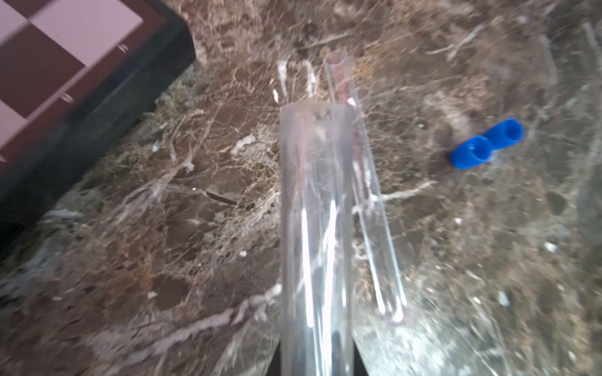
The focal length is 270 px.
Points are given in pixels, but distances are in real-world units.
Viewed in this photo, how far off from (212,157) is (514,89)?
221mm

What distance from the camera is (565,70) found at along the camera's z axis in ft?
0.693

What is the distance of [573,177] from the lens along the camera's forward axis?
19.0 centimetres

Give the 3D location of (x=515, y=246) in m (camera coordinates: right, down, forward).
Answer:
(0.139, 0.035, 0.171)

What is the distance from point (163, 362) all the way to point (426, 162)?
0.179 meters

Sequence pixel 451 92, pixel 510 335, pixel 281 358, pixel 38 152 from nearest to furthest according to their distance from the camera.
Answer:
1. pixel 281 358
2. pixel 38 152
3. pixel 510 335
4. pixel 451 92

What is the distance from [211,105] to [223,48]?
37 mm

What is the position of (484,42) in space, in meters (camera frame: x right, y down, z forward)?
(0.141, -0.105, 0.204)

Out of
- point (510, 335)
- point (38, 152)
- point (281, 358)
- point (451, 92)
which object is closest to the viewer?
point (281, 358)

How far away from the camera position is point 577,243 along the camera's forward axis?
17.8cm

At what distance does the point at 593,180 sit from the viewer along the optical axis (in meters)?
0.192

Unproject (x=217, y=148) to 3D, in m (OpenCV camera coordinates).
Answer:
(-0.047, -0.021, 0.155)

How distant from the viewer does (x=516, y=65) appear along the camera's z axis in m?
0.204

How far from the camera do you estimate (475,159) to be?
15.9 cm

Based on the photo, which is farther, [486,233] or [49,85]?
[486,233]

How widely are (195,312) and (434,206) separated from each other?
148 millimetres

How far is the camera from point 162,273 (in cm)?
13.7

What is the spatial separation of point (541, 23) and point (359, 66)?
0.564 ft

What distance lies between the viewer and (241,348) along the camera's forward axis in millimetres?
135

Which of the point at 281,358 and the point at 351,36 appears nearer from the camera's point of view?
the point at 281,358

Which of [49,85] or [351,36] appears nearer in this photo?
[49,85]

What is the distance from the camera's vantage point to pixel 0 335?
0.122 meters

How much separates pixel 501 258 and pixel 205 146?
19.2 cm
